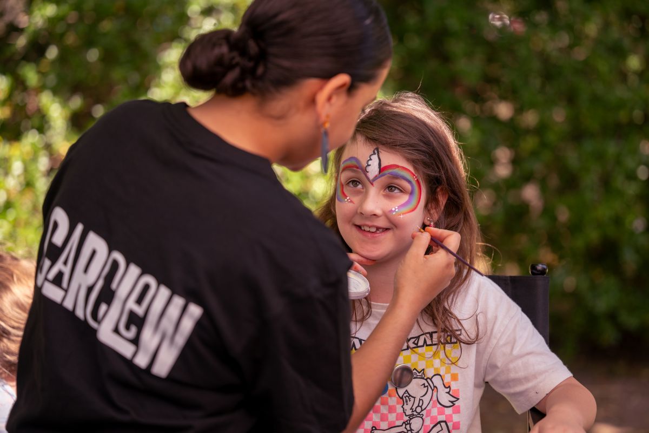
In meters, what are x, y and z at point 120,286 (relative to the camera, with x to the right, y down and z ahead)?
(-0.34, 0.12, 1.27)

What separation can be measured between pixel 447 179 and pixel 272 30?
0.96m

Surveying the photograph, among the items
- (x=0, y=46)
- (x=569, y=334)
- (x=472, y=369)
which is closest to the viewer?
(x=472, y=369)

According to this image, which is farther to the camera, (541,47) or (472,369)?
(541,47)

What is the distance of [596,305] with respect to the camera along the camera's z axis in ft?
15.7

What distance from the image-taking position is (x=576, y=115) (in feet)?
15.4

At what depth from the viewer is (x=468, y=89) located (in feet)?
15.8

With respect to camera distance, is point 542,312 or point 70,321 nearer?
point 70,321

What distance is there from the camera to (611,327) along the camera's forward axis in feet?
16.0

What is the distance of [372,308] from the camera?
6.90ft

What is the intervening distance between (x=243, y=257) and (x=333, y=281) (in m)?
0.16

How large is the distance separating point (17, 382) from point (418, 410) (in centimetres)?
103

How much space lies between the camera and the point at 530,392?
6.56 feet

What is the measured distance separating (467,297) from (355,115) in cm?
87

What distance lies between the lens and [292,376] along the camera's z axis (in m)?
1.25

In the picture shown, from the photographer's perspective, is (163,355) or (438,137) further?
(438,137)

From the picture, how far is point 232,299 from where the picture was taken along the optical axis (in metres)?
1.23

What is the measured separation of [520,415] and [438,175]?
320 centimetres

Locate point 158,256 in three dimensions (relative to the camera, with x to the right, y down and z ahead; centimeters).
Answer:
(-27, 7, 125)

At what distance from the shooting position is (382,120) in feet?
6.90

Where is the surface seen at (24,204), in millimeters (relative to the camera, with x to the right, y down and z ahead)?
(-1476, -60, 3723)

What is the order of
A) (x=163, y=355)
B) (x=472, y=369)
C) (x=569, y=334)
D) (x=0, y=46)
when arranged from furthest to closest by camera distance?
1. (x=569, y=334)
2. (x=0, y=46)
3. (x=472, y=369)
4. (x=163, y=355)

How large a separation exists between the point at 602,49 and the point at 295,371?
3979mm
